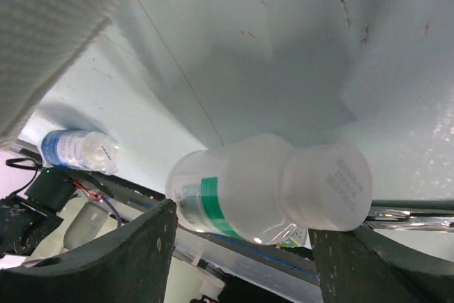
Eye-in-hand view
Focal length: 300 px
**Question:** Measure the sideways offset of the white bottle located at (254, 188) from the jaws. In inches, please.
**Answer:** 0.2 inches to the right

